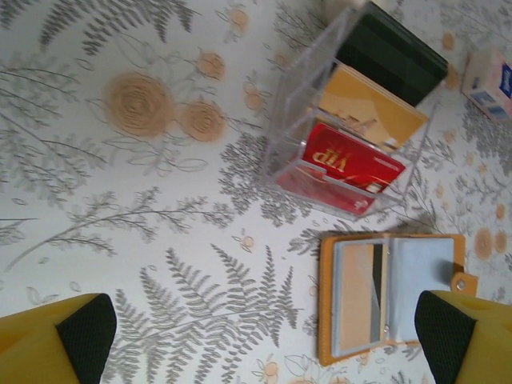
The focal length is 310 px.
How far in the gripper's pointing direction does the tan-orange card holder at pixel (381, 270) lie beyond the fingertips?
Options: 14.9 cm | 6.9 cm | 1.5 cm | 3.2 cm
14.9 cm
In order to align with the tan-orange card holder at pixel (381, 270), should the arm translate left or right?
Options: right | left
right
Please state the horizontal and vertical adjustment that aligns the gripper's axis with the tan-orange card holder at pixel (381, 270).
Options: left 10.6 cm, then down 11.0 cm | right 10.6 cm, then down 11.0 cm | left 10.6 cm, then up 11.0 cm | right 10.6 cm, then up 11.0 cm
right 10.6 cm, then down 11.0 cm
